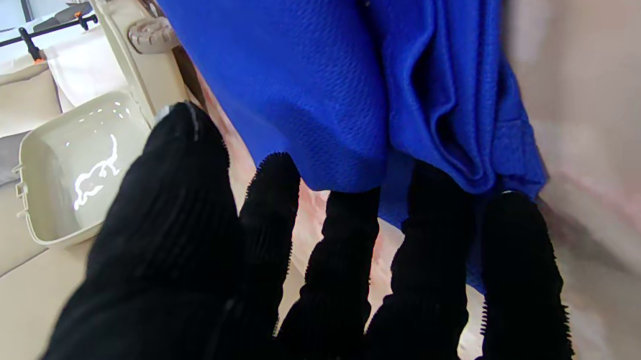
In this image, the depth of the spot at pixel (x=620, y=24) is roughly 0.088 m.
In this image, the depth of the spot at pixel (x=291, y=161) is roughly 0.143 m.
In this image, the depth of the spot at pixel (x=598, y=346) is roughly 0.138 m.
In this image, the depth of the spot at pixel (x=622, y=294) is roughly 0.121 m.
In this image, the depth of the spot at pixel (x=211, y=136) is roughly 0.074 m.
In this image, the depth of the spot at pixel (x=451, y=42) is roughly 0.101 m.
The depth of the spot at pixel (x=457, y=21) is 0.097 m.
A string stretched from the spot at pixel (x=598, y=346) to the spot at pixel (x=457, y=21) would measure 0.116 m.
